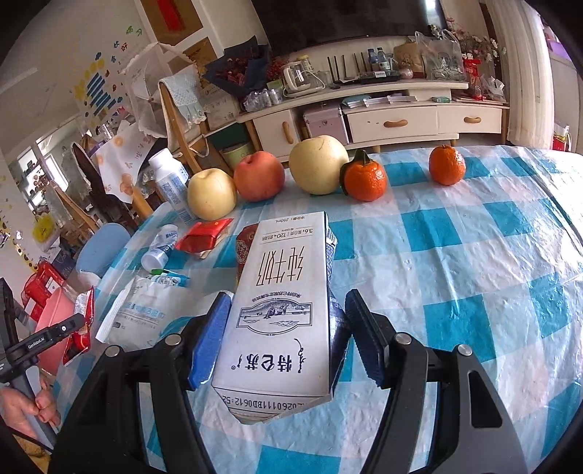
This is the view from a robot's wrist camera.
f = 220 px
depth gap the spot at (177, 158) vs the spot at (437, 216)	102.3 cm
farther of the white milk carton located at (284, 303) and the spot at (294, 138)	The spot at (294, 138)
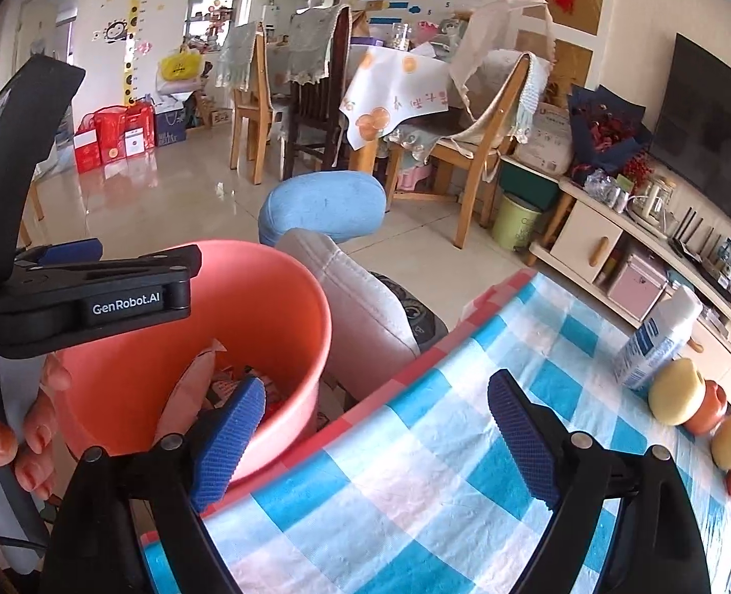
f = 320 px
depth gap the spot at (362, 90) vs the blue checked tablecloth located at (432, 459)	79.0 cm
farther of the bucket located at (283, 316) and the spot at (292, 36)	The spot at (292, 36)
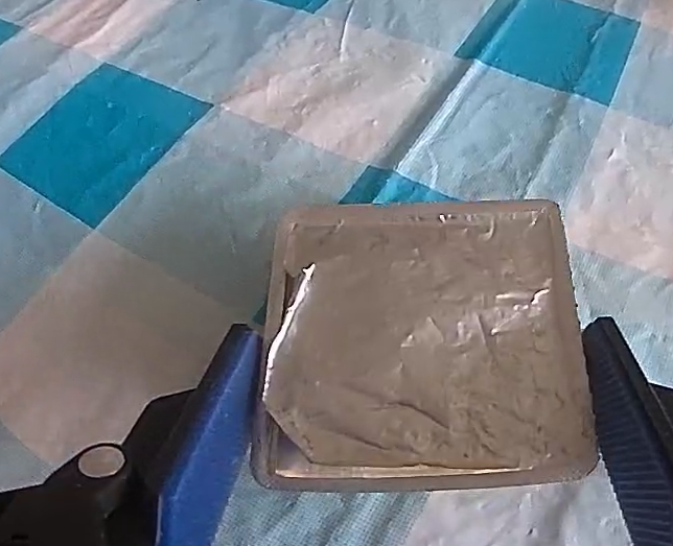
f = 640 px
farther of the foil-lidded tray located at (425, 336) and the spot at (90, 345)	The spot at (90, 345)
